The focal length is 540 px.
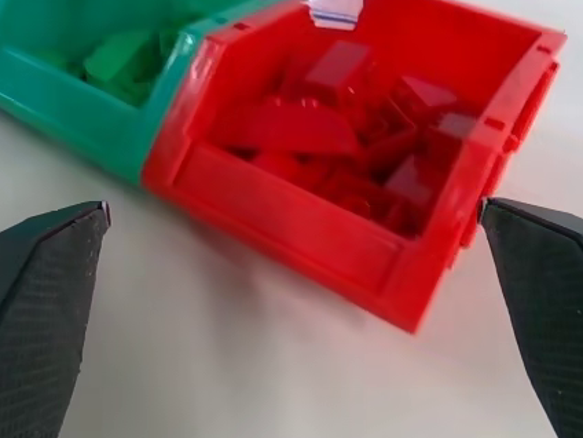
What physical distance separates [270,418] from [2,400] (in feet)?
0.430

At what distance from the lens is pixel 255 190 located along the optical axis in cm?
20.5

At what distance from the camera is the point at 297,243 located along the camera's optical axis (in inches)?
7.86

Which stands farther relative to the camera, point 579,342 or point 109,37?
point 109,37

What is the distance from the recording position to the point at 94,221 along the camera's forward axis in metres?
0.095

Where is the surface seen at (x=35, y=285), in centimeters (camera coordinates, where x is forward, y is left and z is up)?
(7.0, 3.3, -0.9)

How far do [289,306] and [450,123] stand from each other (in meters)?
0.118

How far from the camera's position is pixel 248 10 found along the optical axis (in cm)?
24.3

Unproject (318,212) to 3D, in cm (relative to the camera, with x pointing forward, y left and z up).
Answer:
(19.8, -1.0, 0.2)

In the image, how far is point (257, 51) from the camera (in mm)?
237

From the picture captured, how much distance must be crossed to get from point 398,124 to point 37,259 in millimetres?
216

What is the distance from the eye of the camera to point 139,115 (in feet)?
0.719

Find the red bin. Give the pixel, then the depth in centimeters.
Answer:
(348,218), 19.4 centimeters

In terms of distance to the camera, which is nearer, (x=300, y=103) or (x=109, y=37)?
(x=300, y=103)

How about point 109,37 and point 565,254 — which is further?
point 109,37

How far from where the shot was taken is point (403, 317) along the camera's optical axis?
0.614 ft

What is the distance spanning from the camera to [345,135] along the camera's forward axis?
0.224 meters

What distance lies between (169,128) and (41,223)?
139 mm
